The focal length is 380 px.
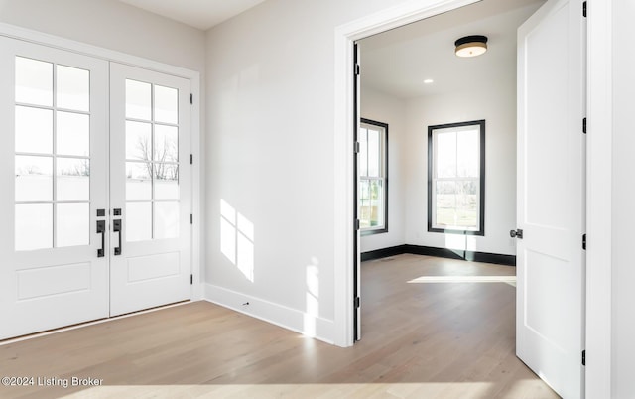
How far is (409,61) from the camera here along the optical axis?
530 centimetres

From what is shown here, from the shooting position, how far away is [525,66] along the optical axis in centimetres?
262

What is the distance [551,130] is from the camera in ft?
7.64

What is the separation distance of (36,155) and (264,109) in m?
1.99

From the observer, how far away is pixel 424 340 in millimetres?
3123

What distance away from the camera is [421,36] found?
442 cm

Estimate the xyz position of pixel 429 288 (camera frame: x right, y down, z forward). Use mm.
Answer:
(1431, 1138, 4871)

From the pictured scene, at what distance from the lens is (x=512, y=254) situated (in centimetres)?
636

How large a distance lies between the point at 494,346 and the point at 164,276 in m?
3.23

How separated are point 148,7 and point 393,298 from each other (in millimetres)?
4048

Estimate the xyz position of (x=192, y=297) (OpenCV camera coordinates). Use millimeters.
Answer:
(-1400, 1099, 4273)

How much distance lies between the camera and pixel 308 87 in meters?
3.23

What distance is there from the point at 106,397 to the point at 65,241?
67.4 inches

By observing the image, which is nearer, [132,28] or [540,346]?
[540,346]

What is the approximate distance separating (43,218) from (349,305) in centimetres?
271

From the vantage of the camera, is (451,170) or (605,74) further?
(451,170)

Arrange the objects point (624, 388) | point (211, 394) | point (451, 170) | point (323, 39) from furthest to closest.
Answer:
point (451, 170) > point (323, 39) > point (211, 394) > point (624, 388)

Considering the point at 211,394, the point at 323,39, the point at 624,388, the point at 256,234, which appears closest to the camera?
the point at 624,388

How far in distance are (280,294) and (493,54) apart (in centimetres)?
423

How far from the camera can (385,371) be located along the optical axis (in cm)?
256

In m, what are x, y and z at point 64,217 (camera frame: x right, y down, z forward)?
(-2.24, 0.16, 3.37)

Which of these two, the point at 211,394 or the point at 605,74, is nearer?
the point at 605,74

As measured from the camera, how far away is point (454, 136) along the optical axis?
705 cm
